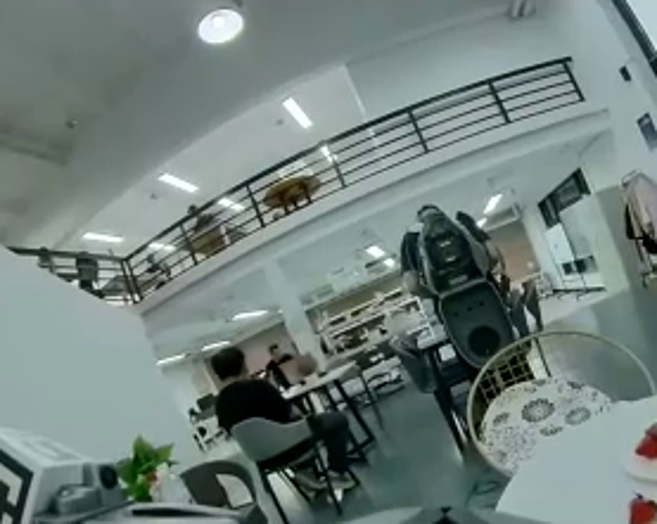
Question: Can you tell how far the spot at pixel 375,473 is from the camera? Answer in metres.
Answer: 2.349

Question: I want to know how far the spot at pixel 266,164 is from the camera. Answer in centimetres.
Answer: 575.6

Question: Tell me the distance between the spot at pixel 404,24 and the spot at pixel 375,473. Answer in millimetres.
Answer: 5643

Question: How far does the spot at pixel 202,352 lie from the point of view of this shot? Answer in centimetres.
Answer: 582.0

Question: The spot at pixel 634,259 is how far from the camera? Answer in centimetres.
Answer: 379.0

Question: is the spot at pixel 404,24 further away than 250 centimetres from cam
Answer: Yes

